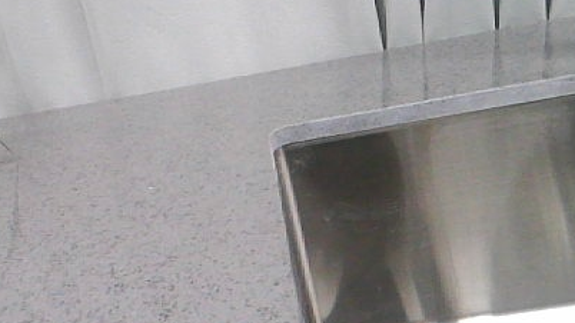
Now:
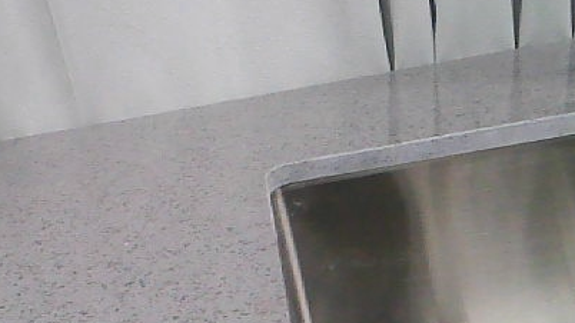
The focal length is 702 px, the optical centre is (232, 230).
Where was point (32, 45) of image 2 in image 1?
[62, 25]
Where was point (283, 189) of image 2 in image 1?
[285, 148]
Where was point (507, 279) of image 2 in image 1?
[482, 229]
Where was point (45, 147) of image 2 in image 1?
[73, 117]
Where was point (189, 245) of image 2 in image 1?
[204, 187]
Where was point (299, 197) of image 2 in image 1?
[299, 156]
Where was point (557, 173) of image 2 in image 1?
[524, 134]
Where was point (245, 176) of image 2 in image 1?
[252, 136]
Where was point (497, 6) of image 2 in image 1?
out of view
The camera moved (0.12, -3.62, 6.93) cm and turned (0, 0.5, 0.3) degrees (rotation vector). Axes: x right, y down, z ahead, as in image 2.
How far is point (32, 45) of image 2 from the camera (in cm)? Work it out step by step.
Same point in image 1: (62, 25)
Lens distortion: small
Corrected for the turn = (62, 25) rotated by (0, -0.5, -0.3) degrees = (54, 25)
Shift in x = 54 − 32 = 22 px
Pixels from centre = 54 − 232 = -178 px
Depth = (focal length × move right − pixels from centre × move ahead) ÷ shift = (702 × 0.12 − (-178) × 6.93) ÷ 22 = (84.24 − (-1233.54)) ÷ 22 = 1317.78 ÷ 22 = 59.9 cm
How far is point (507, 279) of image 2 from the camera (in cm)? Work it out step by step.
Same point in image 1: (482, 229)
Lens distortion: small
Corrected for the turn = (482, 229) rotated by (0, -0.5, -0.3) degrees = (475, 228)
Shift in y = 228 − 279 = -51 px
Pixels from centre = 228 − 230 = -2 px
Depth = (focal length × move down − pixels from centre × move ahead) ÷ shift = (702 × (-3.62) − (-2) × 6.93) ÷ (-51) = (-2541.24 − (-13.86)) ÷ (-51) = -2527.38 ÷ (-51) = 49.6 cm
